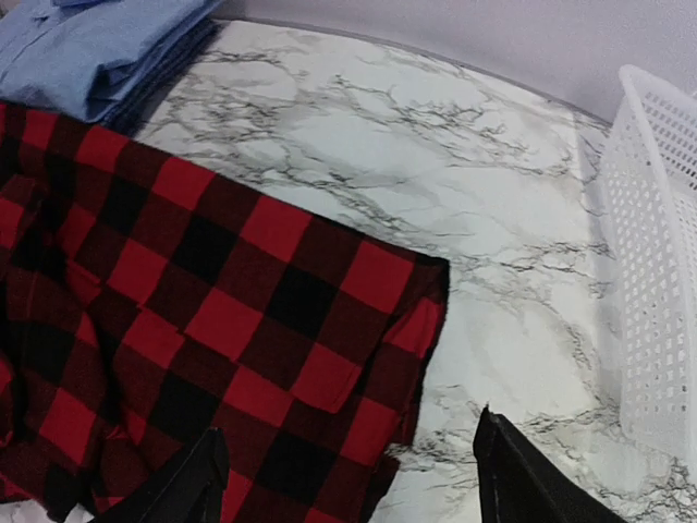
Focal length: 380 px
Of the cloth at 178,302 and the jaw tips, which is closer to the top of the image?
The cloth at 178,302.
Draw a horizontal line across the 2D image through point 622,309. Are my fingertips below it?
Yes.
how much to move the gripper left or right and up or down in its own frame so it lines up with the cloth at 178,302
Left by 10.9 centimeters; down by 4.2 centimeters.
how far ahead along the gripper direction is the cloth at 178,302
13.8 centimeters.
